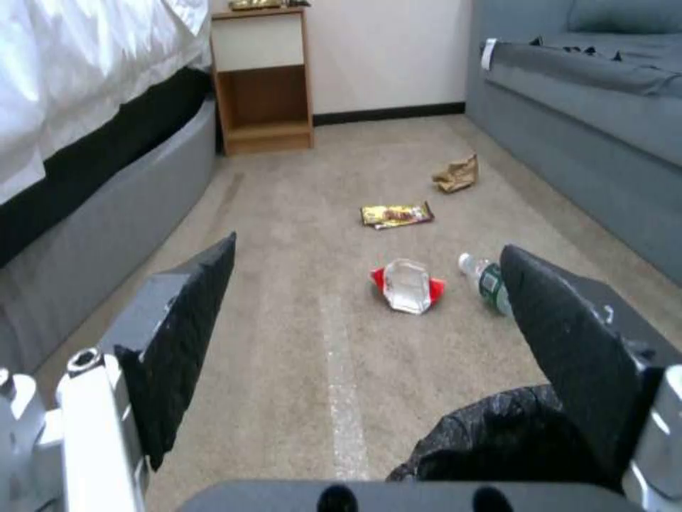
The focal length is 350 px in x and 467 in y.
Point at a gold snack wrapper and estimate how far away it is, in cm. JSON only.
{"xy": [382, 217], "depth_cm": 101.1}
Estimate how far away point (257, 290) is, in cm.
80.2
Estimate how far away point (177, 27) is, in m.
1.102
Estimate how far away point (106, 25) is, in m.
0.739
